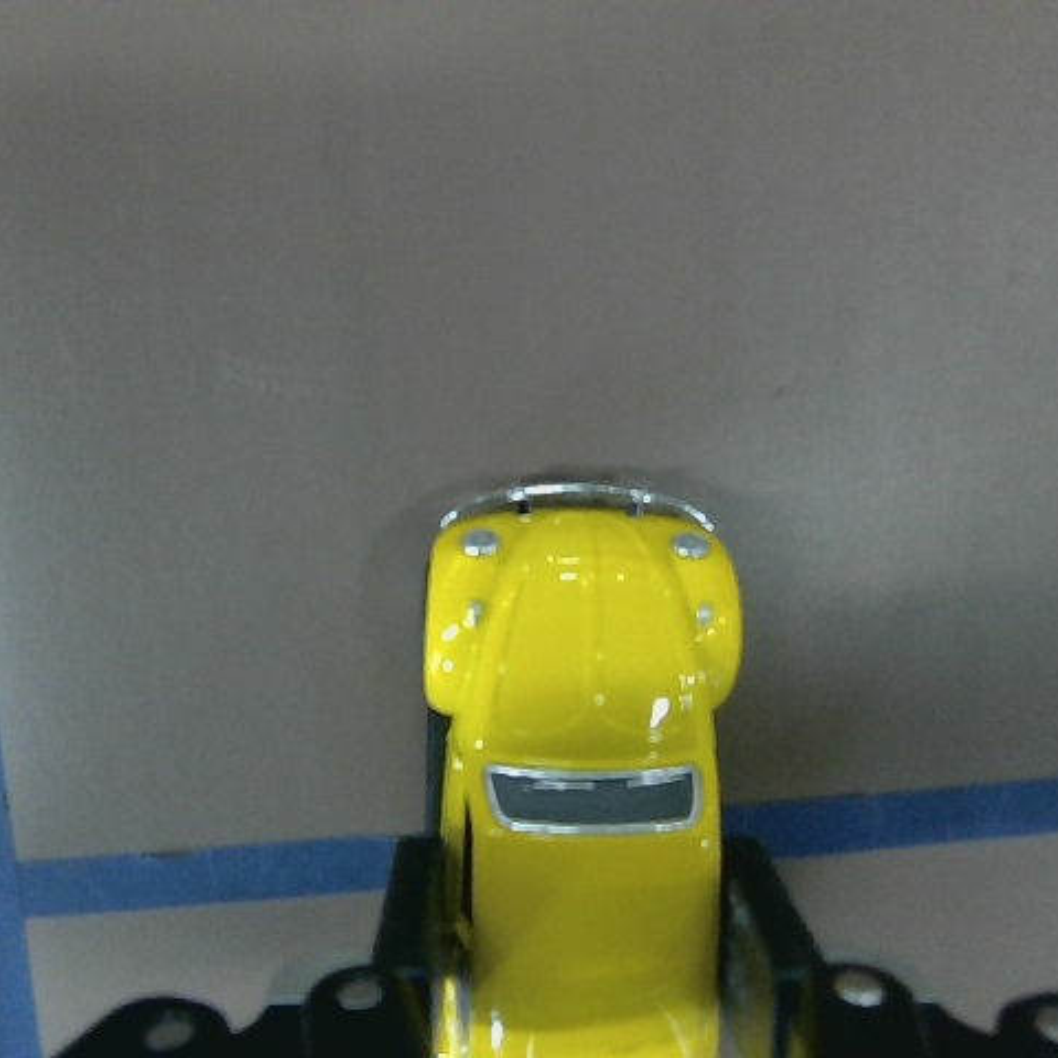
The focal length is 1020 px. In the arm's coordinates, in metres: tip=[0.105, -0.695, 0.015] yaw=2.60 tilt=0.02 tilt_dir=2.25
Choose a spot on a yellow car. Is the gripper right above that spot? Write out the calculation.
Yellow car: pixel (583, 649)
Going straight down, the gripper lands at: (576, 898)
Gap right in the picture: about 0.000 m
Gap up in the picture: about 0.042 m
Picture right, in the arm's axes = (cos(yaw), sin(yaw)) = (cos(2.60), sin(2.60)) = (-0.857, 0.516)
Picture up, in the arm's axes = (-sin(yaw), cos(yaw)) = (-0.516, -0.857)
Move = gap right * picture right + gap up * picture up = 0.000 * (-0.857, 0.516) + 0.042 * (-0.516, -0.857) = (-0.022, -0.036) m
Goal = tip + move = (0.105, -0.695) + (-0.022, -0.036) = (0.083, -0.731) m
Length of the move = sqrt((-0.022)^2 + (-0.036)^2) = 0.042 m
Lined up (within 0.02 m)? 0.042 >= 0.02, so no
